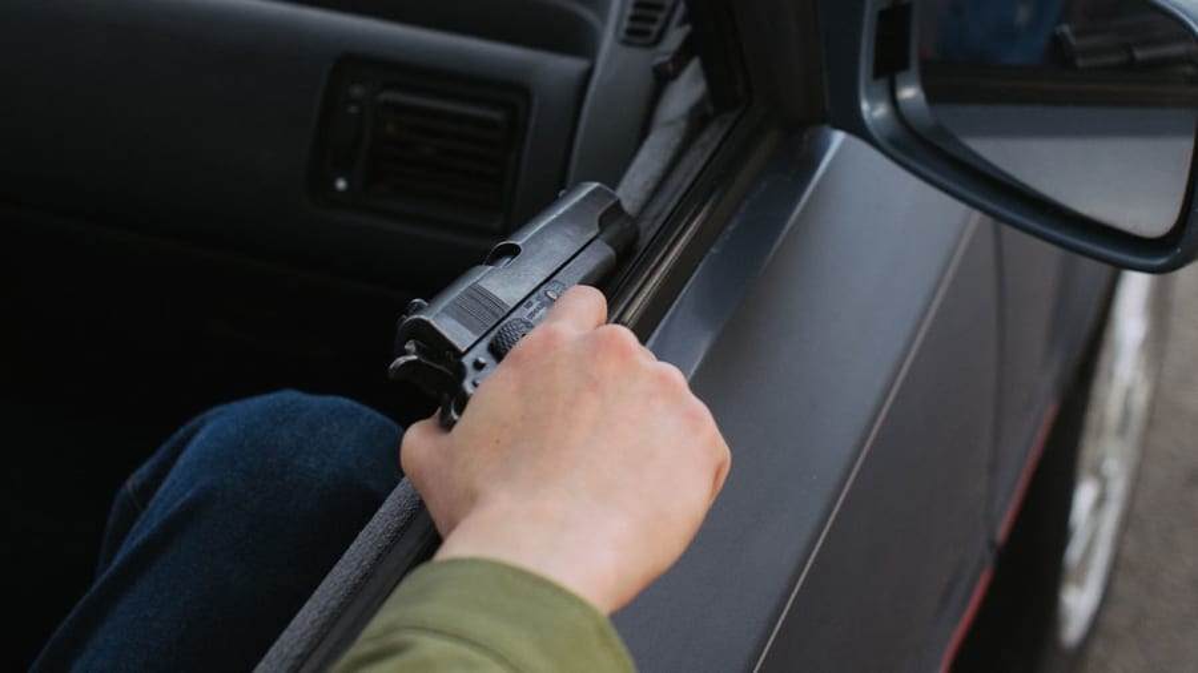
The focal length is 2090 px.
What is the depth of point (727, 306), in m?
0.996
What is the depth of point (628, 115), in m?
1.287
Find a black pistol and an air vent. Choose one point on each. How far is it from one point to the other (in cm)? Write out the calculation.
Black pistol: pixel (509, 294), depth: about 91.1 cm
Air vent: pixel (442, 157), depth: about 138.2 cm
Difference in the image plane: about 11.9 cm
Depth difference = 138.2 - 91.1 = 47.1 cm
Distance = sqrt(difference in the image plane^2 + depth difference^2) = sqrt(11.9^2 + 47.1^2) = 48.6 cm
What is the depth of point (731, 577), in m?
0.909
